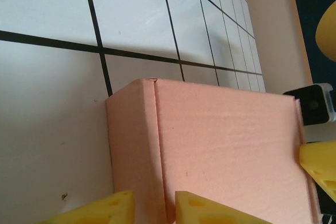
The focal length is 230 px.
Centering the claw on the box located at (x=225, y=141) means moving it 37 mm right and 11 mm up.
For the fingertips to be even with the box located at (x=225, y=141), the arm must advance 29 mm.
